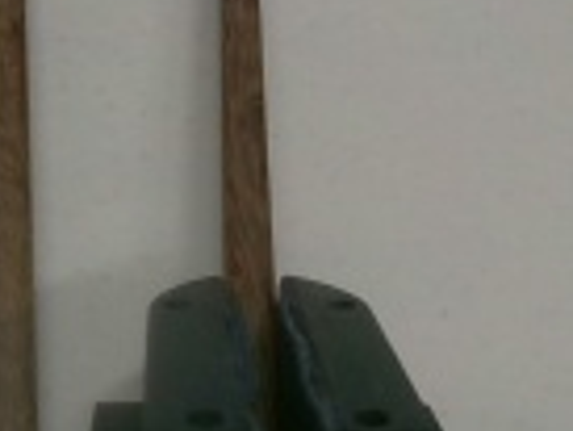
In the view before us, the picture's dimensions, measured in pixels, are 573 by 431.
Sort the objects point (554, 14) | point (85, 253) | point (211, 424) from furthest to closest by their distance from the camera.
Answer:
point (554, 14)
point (85, 253)
point (211, 424)

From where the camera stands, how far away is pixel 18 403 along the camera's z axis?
103 millimetres

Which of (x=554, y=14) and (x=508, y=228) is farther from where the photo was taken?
(x=554, y=14)

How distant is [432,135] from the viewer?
0.482ft

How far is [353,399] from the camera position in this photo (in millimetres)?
80

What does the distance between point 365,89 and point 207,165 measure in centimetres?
3.1

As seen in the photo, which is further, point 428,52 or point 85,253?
point 428,52

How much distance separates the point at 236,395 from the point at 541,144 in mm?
92

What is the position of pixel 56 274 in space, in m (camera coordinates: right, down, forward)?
(-0.030, 0.007, 0.113)

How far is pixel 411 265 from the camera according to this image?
5.29 inches

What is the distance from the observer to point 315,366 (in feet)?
0.28

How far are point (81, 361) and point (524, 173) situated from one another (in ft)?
0.26

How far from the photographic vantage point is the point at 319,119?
0.14m

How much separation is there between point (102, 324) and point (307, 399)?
0.04 metres

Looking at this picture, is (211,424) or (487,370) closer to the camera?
(211,424)

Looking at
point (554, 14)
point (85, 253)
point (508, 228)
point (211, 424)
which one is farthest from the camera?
point (554, 14)

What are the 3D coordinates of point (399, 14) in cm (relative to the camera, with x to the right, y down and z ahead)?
(1.8, -3.2, 15.6)

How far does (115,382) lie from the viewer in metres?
0.11

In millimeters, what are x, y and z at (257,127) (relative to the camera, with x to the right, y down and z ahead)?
(-5, -12, 134)

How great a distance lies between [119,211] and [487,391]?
2.24 inches

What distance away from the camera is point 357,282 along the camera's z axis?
0.426 ft

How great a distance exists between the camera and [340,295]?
9.9 centimetres
